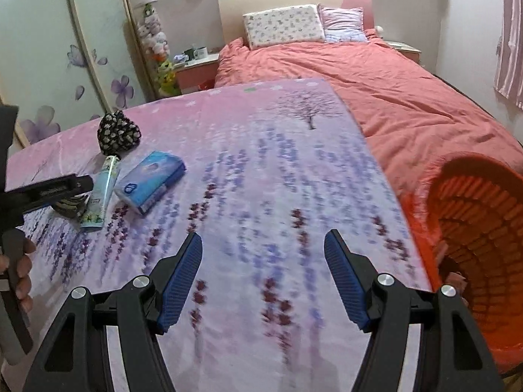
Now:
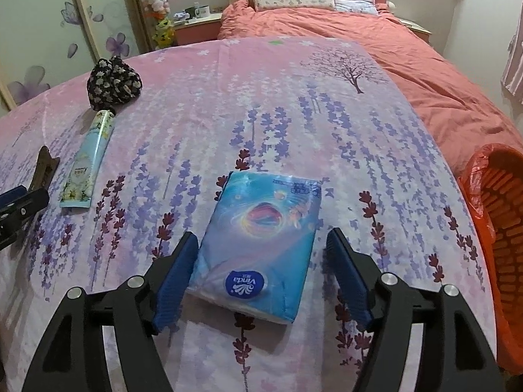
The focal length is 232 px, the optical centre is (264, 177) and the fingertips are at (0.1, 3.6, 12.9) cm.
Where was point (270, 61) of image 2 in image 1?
[241, 109]
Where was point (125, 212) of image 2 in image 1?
[128, 229]
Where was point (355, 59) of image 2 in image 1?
[317, 97]
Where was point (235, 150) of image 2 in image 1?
[205, 185]
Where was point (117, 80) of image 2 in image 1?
[121, 131]
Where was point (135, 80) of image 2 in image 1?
[135, 131]
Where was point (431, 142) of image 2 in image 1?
[372, 162]
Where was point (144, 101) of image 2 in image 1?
[142, 148]
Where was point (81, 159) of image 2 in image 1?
[95, 192]
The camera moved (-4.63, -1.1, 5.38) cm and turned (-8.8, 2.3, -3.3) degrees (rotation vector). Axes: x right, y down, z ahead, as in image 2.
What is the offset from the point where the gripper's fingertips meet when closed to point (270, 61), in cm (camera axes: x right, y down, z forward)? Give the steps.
In image 1: (241, 109)
Lens distortion: large, but it mostly cancels out here
With the camera's turn undone = (241, 109) rotated by (8.8, -2.3, 3.3) degrees = (235, 66)
Parallax in x = 235 - 270 = -35 px
Pixels from centre = 235 - 264 = -29 px
Depth = (focal length · move right - pixels from centre · move ahead) / parallax = (232 · (-4.63) - (-29) · 5.38) / (-35) = (-1074.16 - (-156.02)) / (-35) = -918.14 / (-35) = 26.2 cm
Right of the camera ≈ 0.7 cm
Down from the camera ≈ -14.4 cm
From the fingertips = (right, down, depth) - fingertips = (0.7, -14.4, 26.2) - (0.1, 3.6, 12.9) = (0.6, -18.0, 13.3) cm
Would closing now pinch that exact spot? no
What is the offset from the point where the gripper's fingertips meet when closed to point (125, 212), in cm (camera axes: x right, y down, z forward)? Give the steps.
In image 1: (128, 229)
Lens distortion: too large to triangulate
Depth ≈ 13.7 cm
Right of the camera ≈ -9.5 cm
Down from the camera ≈ 2.4 cm
From the fingertips = (right, down, depth) - fingertips = (-9.5, 2.4, 13.7) - (0.1, 3.6, 12.9) = (-9.6, -1.2, 0.8) cm
Would closing now pinch that exact spot? no
